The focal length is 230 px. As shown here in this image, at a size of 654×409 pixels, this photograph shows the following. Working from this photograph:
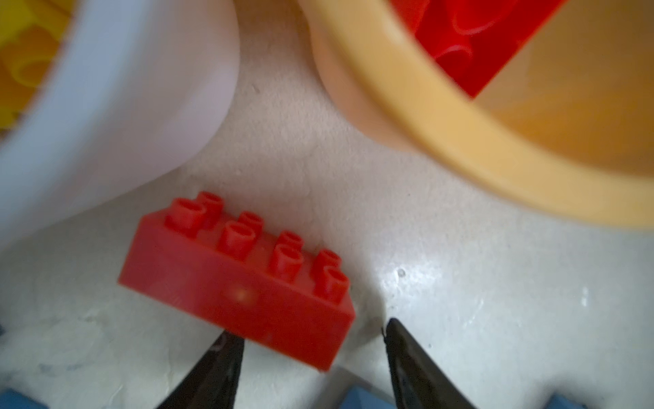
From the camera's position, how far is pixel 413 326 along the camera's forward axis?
99mm

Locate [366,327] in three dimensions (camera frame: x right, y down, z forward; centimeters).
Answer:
(2.1, 5.1, 9.8)

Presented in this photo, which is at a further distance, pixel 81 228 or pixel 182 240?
pixel 81 228

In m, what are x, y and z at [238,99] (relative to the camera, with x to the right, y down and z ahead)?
(-0.029, -0.034, 0.084)

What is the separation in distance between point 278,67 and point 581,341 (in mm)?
170

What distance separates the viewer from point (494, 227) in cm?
9.3

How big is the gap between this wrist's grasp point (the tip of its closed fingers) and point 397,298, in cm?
3.6

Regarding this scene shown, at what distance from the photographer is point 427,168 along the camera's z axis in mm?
89

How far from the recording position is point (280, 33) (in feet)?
0.272

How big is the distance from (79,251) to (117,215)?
0.068 ft

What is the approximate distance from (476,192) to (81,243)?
0.157m

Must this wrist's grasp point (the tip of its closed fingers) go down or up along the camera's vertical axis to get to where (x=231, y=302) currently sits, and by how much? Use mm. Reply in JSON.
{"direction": "up", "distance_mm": 23}

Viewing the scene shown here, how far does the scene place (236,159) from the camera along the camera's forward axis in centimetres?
8.7

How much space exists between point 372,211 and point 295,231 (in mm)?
32

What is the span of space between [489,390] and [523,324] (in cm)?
3.3

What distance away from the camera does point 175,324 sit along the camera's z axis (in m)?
0.095

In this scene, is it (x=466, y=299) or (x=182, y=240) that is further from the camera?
(x=466, y=299)

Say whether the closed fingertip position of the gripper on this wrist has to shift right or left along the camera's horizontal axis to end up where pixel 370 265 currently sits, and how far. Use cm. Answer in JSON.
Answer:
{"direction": "right", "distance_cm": 2.2}

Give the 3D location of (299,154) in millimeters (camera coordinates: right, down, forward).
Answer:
(-7, -16, 87)

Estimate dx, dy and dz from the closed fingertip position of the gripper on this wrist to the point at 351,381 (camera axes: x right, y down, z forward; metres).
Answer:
(0.015, 0.025, 0.006)

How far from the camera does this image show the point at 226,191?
0.290ft

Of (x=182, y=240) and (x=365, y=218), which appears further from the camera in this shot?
(x=365, y=218)

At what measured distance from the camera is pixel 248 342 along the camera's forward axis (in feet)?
0.320

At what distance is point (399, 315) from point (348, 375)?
0.034 meters

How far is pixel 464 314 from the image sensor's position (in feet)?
0.323
